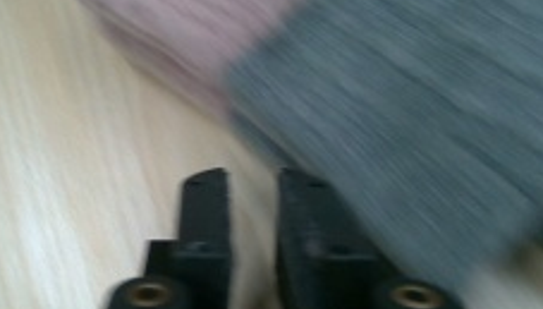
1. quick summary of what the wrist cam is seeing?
A blurry close-up of black gripper fingers over a pale wood-look surface, with a pinkish and a blue-grey fabric-like item next to them.
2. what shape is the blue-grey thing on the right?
It looks flat and roughly rectangular, with a fairly straight edge and a corner pointing left.
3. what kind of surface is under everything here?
It's a light surface with a wood-grain look.
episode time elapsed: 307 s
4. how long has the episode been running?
It's been running for 307 s.
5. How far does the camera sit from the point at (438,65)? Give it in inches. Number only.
5.4
